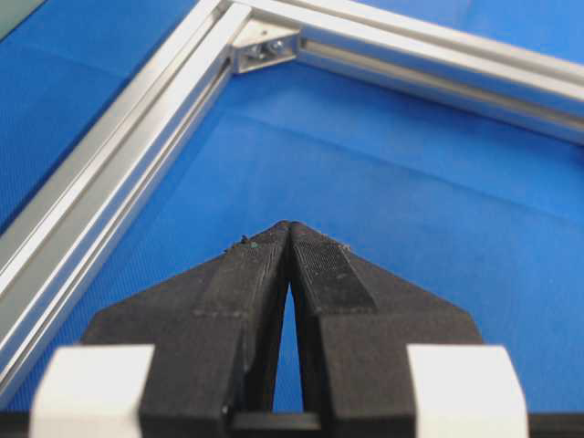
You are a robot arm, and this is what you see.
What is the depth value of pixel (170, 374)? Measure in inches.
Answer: 2.6 in
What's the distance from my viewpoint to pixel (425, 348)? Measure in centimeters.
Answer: 6.9 cm
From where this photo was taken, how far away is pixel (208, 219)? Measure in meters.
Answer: 0.256 m
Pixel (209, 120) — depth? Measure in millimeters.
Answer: 293 mm
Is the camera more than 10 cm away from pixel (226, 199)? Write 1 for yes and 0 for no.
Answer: 1
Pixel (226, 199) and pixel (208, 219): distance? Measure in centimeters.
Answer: 1.4 cm
